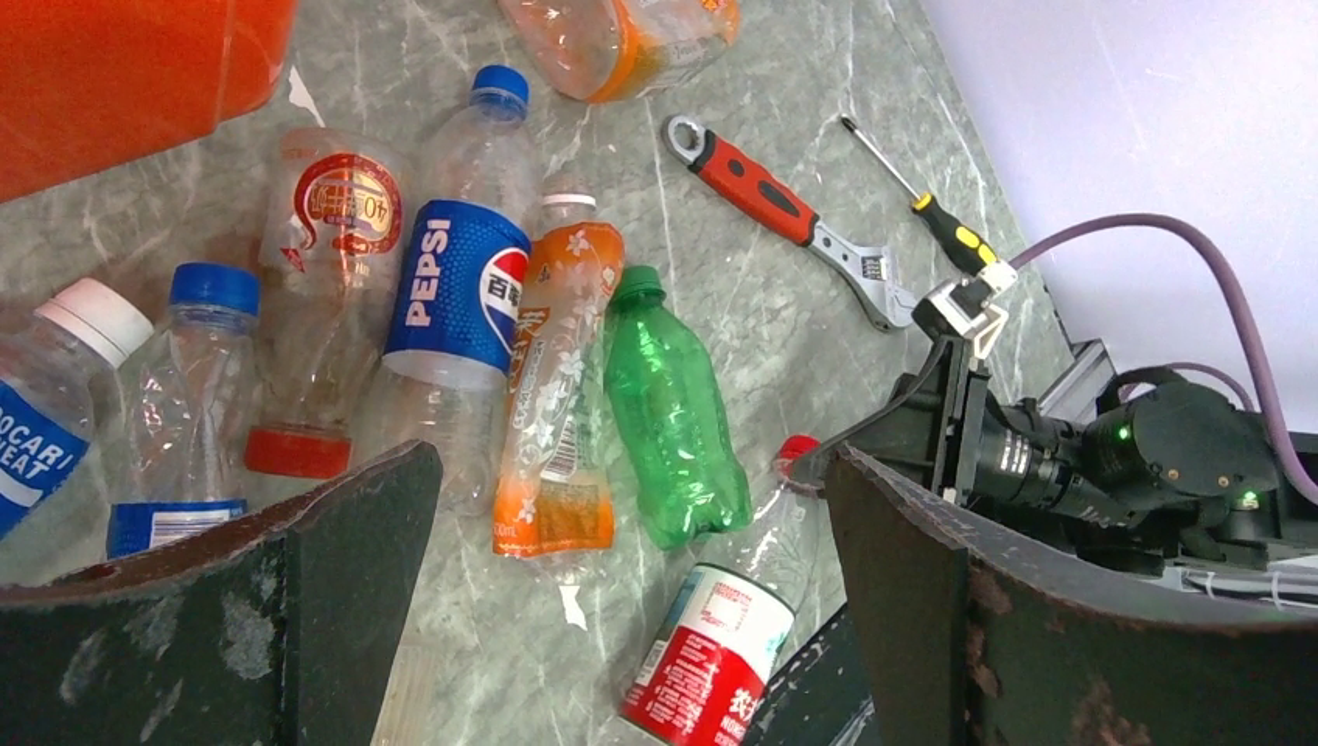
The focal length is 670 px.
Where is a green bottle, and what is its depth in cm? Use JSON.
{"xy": [661, 384], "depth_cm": 36.0}
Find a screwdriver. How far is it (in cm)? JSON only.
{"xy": [967, 249], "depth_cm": 59.2}
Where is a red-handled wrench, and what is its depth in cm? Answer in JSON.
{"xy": [711, 156], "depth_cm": 45.7}
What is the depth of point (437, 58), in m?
0.378
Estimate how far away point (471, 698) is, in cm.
32.7
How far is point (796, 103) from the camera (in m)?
0.536
